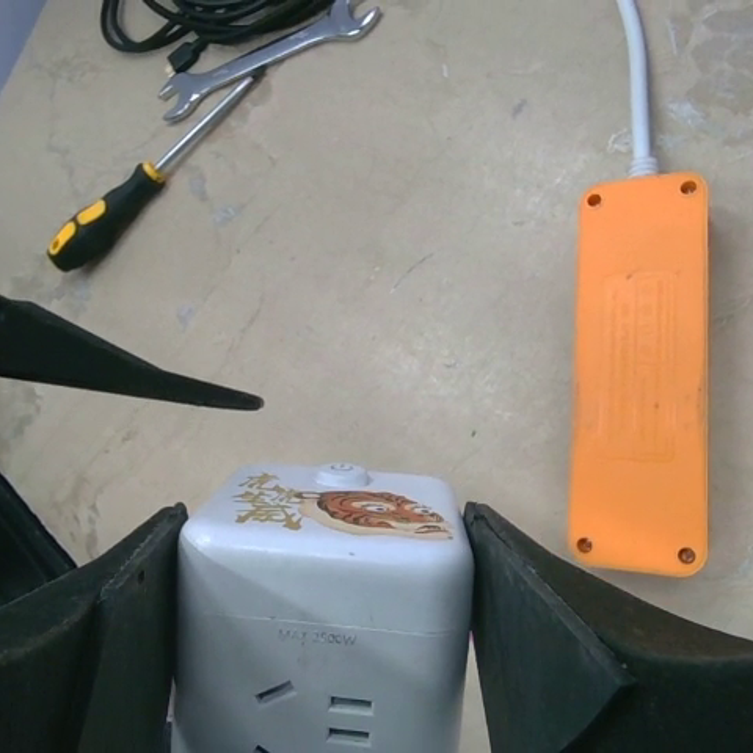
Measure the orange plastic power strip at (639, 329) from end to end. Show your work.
Actual size: about 15.8 cm
Edge pixels: (638, 569), (640, 177)
Size in the image = sqrt((640 - 638)^2 + (569 - 177)^2) = 392 px
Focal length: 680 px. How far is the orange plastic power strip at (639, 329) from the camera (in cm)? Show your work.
Depth = focal length * actual size / size in the image = 680 * 15.8 / 392 = 27.4 cm
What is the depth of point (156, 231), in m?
0.469
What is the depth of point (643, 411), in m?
0.264
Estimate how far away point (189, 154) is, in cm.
46.7
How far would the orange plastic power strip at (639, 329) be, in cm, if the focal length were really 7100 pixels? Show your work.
Depth = focal length * actual size / size in the image = 7100 * 15.8 / 392 = 286.2 cm
